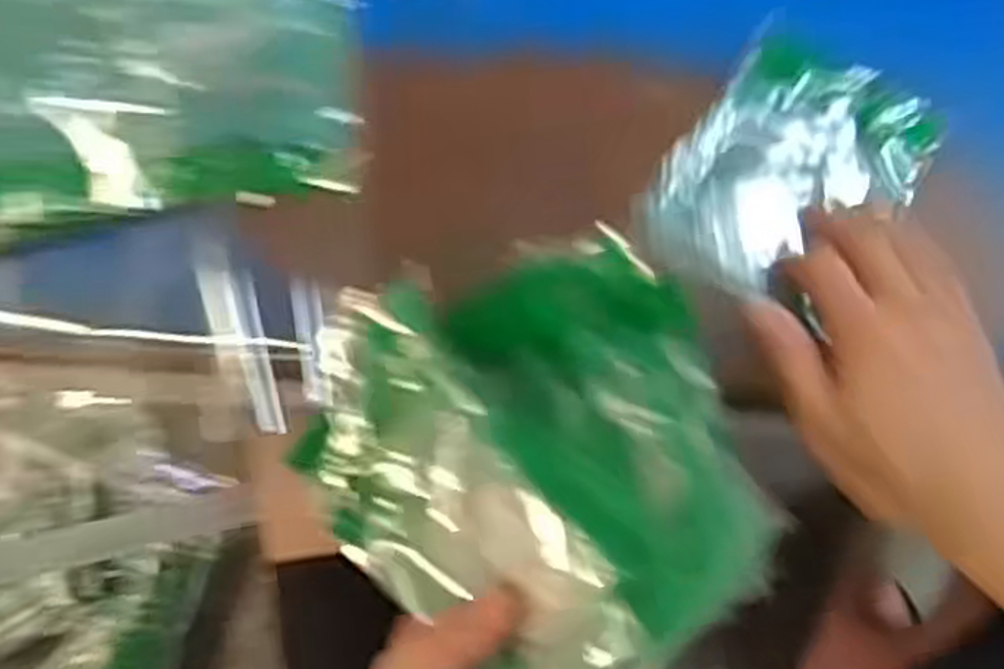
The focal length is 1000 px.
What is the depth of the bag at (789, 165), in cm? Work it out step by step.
Edges: (856, 63), (721, 291)
True span ≈ 13.4 cm
Span in the image = √((856 - 721)² + (291 - 63)²) = 265 px
Distance = focal length · true span / span in the image = 1000 · 13.4 / 265 = 50.6 cm
